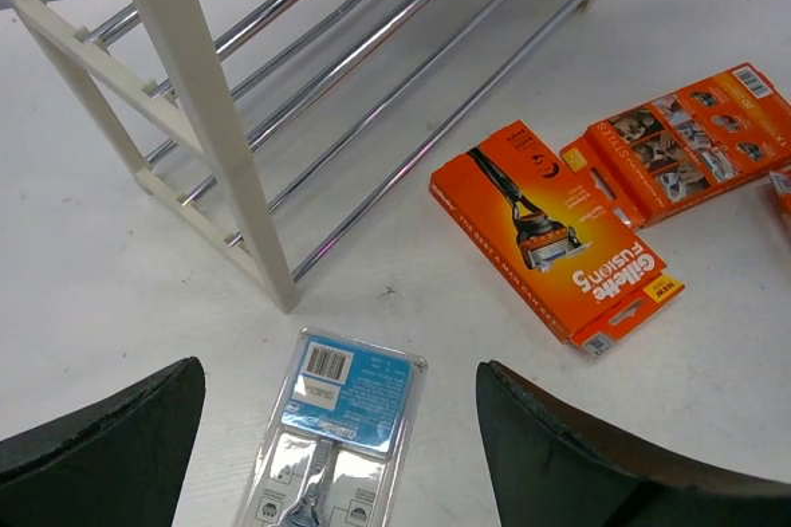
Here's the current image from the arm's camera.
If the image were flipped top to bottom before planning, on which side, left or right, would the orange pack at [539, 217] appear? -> right
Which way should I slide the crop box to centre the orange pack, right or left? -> right
